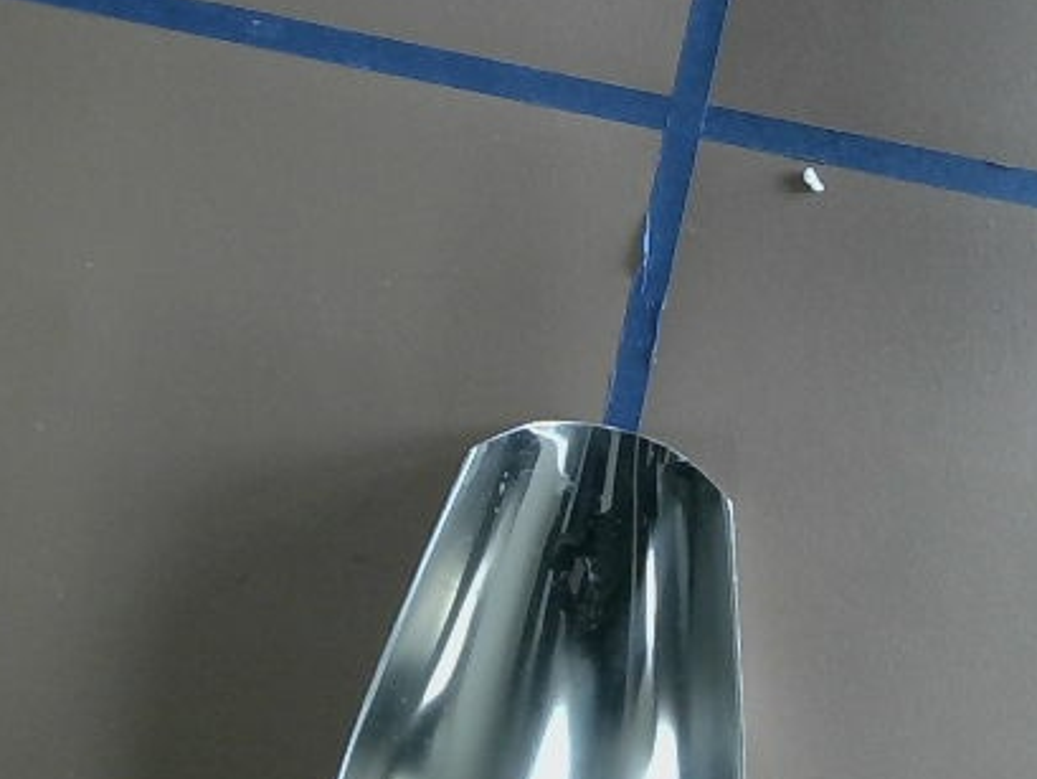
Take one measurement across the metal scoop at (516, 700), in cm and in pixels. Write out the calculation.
Actual span ≈ 9.4 cm
Edges: (366, 700), (739, 700)
Span in pixels = 739 − 366 = 373 px
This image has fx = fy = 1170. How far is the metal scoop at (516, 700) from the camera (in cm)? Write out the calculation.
Distance = focal length × actual span ÷ span in pixels = 1170 × 9.4 ÷ 373 = 29.5 cm
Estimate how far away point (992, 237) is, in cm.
32.9
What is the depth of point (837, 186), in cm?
32.9
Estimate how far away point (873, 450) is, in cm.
32.5
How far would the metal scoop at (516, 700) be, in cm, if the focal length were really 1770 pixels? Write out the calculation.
Distance = focal length × actual span ÷ span in pixels = 1770 × 9.4 ÷ 373 = 44.6 cm
